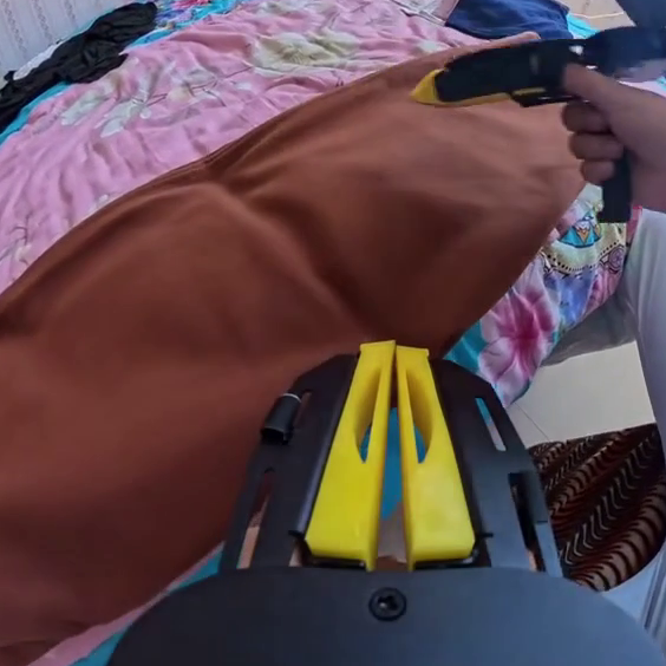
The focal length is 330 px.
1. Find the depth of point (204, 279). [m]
0.236 metres
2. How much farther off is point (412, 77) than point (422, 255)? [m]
0.093 metres
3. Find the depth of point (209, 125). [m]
0.336 metres
